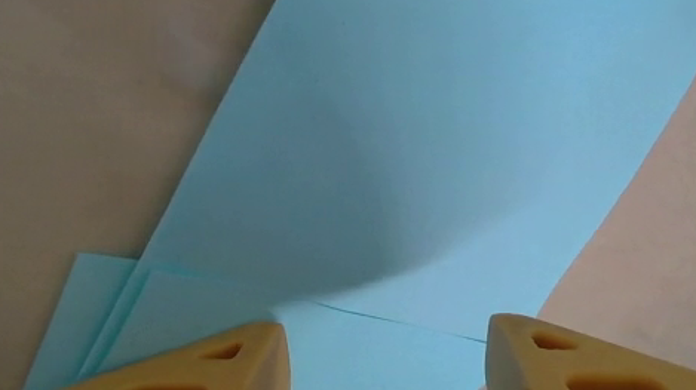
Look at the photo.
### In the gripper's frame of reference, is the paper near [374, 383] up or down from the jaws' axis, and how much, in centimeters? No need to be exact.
down: 2cm

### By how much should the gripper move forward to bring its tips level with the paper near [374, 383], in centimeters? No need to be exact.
1cm

